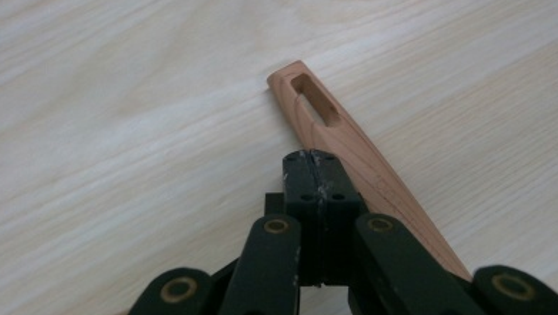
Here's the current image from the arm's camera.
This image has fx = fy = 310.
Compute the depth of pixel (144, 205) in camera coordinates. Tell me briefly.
Estimated at 11.2 cm.
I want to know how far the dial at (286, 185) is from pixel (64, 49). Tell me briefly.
I can't tell, because I don't see any dial.
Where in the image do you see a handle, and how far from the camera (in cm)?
(353, 153), 9.8 cm
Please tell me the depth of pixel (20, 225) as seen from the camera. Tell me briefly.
Pixel (20, 225) sits about 10.7 cm away.
